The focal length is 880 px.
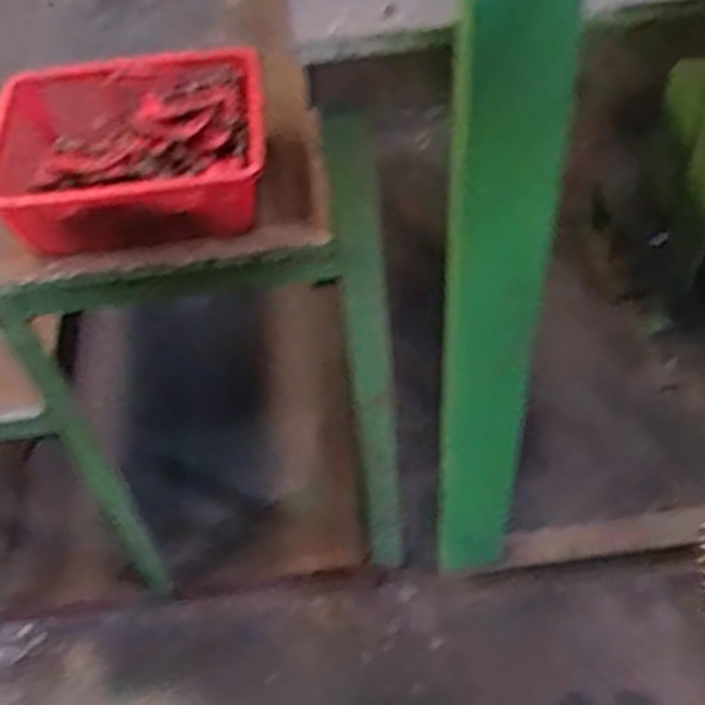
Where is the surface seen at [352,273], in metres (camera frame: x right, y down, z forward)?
(0.000, -0.093, 1.023)

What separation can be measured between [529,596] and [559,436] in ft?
1.319

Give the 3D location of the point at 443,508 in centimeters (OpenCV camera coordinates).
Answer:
(11.3, 19.3, 108.6)

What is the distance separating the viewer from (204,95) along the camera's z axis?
39.12 inches

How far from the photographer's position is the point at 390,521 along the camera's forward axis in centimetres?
162.4

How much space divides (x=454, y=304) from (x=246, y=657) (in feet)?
3.311

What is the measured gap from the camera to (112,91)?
104.1 cm

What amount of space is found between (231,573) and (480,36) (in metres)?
1.291

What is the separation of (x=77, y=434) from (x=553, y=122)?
0.796 m

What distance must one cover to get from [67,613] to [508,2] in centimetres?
141.6

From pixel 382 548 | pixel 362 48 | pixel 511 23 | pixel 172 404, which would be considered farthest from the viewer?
pixel 172 404

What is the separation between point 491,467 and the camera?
1.018 metres

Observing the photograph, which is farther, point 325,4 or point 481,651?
point 481,651

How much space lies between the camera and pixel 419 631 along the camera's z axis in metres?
1.528

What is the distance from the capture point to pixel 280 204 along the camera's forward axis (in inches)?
45.13

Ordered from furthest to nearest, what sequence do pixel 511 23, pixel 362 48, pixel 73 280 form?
pixel 73 280, pixel 362 48, pixel 511 23

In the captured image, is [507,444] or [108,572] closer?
[507,444]

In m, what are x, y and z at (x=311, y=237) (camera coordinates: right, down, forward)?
(-0.046, -0.128, 0.974)

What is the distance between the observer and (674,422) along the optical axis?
195.2 centimetres

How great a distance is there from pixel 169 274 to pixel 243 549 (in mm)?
867

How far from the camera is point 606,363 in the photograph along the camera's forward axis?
2018 mm

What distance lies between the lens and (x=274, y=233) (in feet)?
3.161

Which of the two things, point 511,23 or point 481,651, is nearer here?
point 511,23
